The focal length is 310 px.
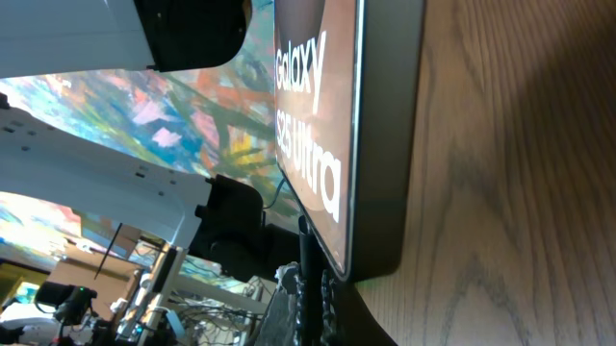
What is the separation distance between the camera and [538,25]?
274 mm

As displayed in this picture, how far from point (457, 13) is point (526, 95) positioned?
0.637 ft

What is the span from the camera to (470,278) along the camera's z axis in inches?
8.99

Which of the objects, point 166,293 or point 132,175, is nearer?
point 132,175

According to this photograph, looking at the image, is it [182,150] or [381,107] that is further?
[182,150]

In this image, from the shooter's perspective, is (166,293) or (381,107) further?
(166,293)

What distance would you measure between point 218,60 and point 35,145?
0.585 feet

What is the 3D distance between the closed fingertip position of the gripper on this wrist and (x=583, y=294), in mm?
173

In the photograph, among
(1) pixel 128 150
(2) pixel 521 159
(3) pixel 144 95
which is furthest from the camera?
(1) pixel 128 150

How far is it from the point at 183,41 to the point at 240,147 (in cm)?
103.5

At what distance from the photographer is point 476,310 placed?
0.213 meters

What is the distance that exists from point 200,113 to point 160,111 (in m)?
0.159

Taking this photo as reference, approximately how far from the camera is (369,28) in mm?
38

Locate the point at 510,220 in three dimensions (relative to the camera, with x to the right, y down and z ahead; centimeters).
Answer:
(14.7, 3.5, 22.1)

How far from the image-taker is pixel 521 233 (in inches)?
8.30

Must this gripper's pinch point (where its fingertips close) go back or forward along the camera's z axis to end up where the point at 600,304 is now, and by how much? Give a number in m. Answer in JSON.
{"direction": "forward", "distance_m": 0.067}

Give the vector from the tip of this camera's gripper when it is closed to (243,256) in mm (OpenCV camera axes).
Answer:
(-62, 52, 225)

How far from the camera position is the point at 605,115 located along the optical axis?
0.198m

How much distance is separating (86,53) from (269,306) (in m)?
0.212

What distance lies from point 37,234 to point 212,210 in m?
3.394

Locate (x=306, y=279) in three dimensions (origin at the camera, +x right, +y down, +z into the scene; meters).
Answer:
(0.000, 0.028, 0.081)

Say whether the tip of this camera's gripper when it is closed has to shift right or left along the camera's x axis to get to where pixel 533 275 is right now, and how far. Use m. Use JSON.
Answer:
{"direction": "right", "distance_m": 0.143}

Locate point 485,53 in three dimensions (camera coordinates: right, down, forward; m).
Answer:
(0.184, -0.121, 0.316)

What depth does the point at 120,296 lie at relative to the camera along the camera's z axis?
3.453 metres

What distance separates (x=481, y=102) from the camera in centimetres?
29.3

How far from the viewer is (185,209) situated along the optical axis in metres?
0.295

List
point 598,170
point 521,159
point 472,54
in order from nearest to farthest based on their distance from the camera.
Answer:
point 598,170
point 521,159
point 472,54
